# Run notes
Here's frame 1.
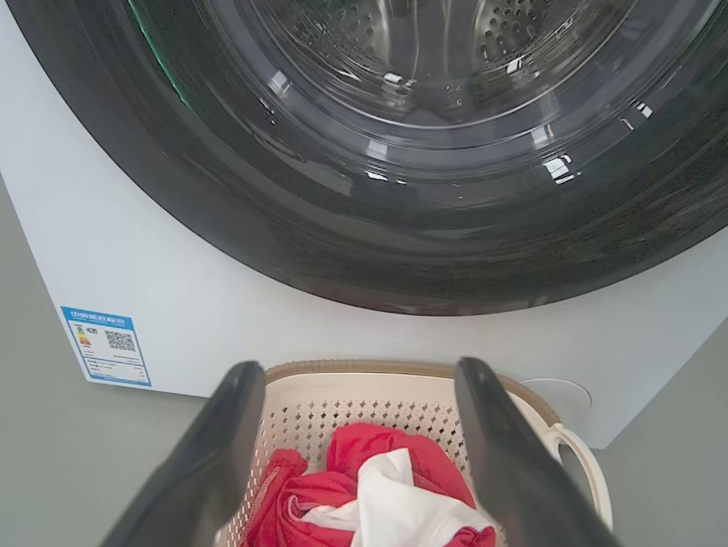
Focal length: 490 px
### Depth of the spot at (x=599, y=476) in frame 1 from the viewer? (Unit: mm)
394 mm.

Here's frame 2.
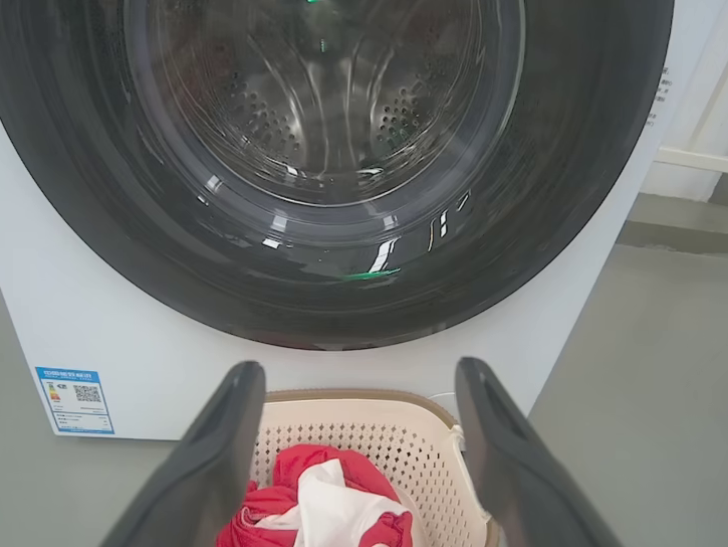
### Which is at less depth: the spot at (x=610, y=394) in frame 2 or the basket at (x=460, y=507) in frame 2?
The basket at (x=460, y=507) in frame 2.

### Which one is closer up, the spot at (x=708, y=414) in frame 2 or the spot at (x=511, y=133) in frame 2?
The spot at (x=511, y=133) in frame 2.

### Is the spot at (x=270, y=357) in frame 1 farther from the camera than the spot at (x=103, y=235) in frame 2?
Yes.

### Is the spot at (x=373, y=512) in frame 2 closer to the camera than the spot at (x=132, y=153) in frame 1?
No.

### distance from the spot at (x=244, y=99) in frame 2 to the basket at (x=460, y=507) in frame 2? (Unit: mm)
456 mm.

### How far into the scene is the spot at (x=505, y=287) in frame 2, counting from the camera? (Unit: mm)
468 mm.

